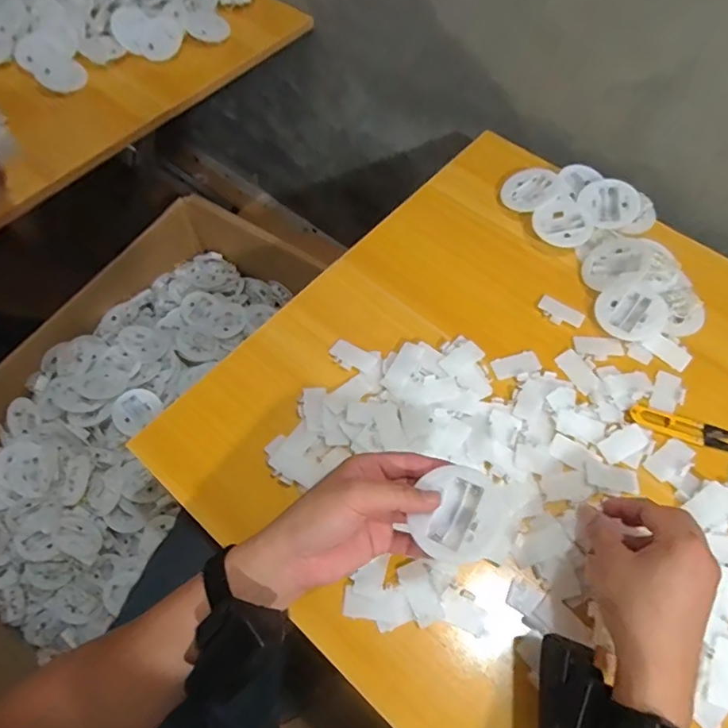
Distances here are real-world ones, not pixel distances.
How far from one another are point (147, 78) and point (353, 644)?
0.81 meters

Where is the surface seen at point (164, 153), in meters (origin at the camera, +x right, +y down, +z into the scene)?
(-0.491, -0.519, 1.228)

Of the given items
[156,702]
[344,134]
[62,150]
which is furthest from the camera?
[344,134]

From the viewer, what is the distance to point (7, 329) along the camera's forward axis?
0.89 meters

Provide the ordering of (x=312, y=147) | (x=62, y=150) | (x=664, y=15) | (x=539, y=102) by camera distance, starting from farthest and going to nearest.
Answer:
1. (x=312, y=147)
2. (x=62, y=150)
3. (x=539, y=102)
4. (x=664, y=15)

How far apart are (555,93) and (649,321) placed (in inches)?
13.30

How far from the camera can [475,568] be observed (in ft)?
1.39

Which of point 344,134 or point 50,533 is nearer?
point 50,533

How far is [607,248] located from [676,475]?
25.0cm

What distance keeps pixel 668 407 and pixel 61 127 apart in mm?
870

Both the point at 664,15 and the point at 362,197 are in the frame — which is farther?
the point at 362,197

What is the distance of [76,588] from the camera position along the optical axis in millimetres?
745

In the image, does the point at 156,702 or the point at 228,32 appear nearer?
the point at 156,702

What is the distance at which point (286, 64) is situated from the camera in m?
0.92

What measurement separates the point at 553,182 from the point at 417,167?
29.9 cm

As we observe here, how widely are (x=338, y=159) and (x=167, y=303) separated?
0.45 meters

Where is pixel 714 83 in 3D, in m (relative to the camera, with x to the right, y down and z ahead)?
(0.366, -0.293, 0.532)

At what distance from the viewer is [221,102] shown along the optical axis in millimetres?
1242

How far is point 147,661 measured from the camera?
0.33 m

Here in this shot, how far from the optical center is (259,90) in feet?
3.32

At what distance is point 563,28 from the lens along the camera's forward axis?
606 mm

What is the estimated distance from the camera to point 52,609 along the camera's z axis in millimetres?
748

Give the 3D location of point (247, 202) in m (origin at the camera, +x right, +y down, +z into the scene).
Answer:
(-0.310, -0.430, 1.328)
